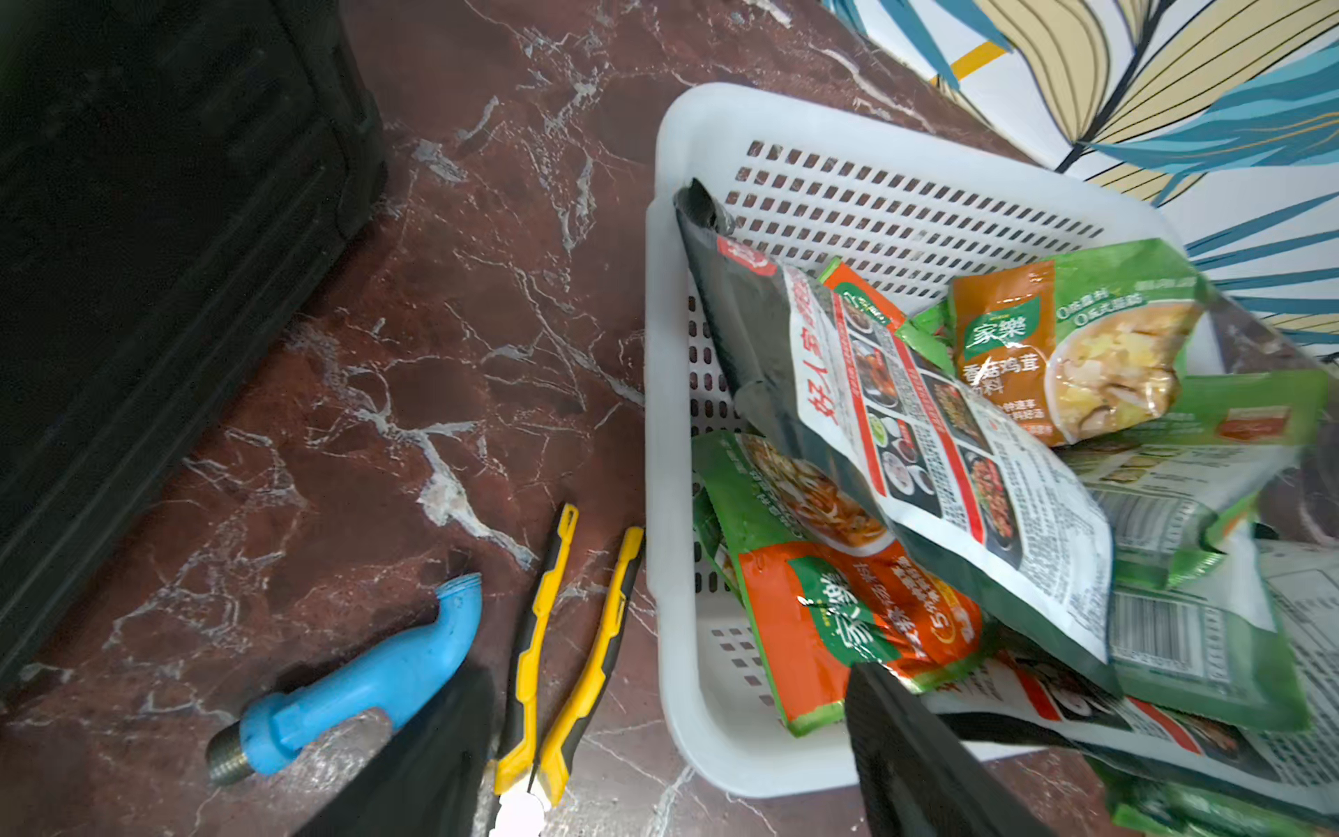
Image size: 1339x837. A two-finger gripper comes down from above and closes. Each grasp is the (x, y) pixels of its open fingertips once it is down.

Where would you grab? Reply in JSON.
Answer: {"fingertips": [[351, 628], [407, 734]]}

